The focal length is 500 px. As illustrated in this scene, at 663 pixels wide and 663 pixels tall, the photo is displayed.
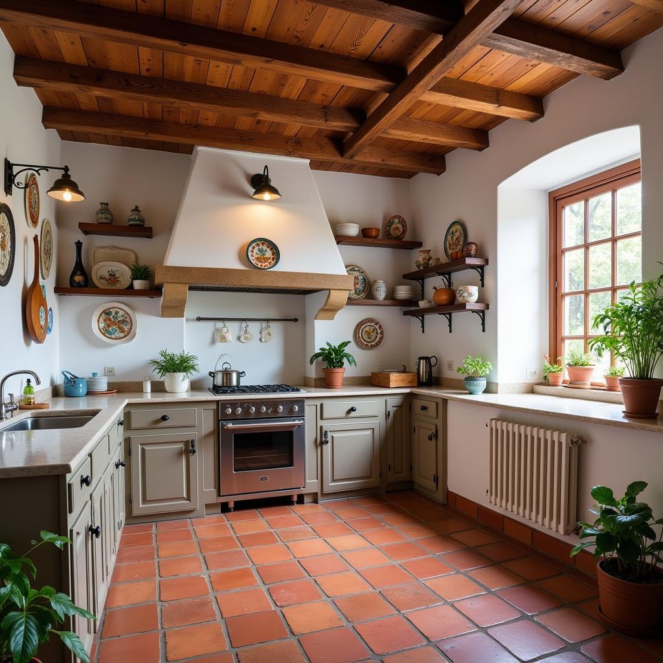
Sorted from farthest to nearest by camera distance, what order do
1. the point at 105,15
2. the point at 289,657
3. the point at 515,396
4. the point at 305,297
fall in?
the point at 305,297
the point at 515,396
the point at 105,15
the point at 289,657

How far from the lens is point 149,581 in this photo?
248 centimetres

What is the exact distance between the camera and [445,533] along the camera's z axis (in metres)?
3.06

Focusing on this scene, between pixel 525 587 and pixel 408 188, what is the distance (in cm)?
344

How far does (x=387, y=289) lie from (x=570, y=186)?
1.72 metres

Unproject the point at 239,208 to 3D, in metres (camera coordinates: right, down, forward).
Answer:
(-0.68, -0.91, 3.66)

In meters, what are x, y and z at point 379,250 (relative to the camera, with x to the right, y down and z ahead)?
(0.43, -0.74, 4.52)

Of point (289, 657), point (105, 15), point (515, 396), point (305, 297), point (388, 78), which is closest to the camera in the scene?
point (289, 657)

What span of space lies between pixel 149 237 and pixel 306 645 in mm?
3092

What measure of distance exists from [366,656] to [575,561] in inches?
52.8

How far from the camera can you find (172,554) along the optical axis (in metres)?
2.80

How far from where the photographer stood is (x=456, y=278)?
13.0 ft

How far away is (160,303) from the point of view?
371 cm

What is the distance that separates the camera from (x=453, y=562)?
266 centimetres

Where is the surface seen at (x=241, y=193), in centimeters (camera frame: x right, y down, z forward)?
(-67, -103, 368)

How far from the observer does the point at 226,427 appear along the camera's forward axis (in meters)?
3.38

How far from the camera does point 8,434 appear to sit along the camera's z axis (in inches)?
79.1

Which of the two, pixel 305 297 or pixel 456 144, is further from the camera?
pixel 305 297

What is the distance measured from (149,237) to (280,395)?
1658mm

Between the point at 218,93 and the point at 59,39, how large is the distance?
856 mm

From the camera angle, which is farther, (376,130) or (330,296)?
(330,296)

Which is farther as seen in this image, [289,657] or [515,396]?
[515,396]

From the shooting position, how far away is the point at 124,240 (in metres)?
3.86
